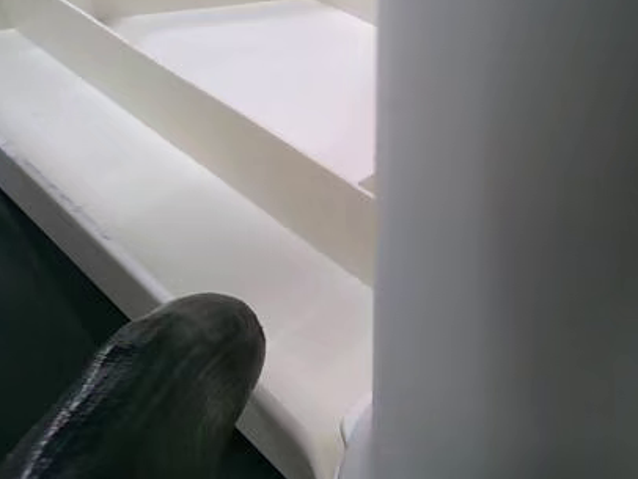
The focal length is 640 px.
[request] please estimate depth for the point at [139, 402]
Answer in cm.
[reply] 6.6 cm.
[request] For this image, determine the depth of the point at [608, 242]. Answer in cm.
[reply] 5.1 cm.
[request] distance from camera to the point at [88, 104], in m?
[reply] 0.223 m.
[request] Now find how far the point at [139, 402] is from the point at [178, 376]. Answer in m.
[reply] 0.006 m.
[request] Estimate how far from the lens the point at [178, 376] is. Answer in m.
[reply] 0.072 m.
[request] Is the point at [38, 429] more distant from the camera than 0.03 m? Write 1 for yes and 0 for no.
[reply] 1
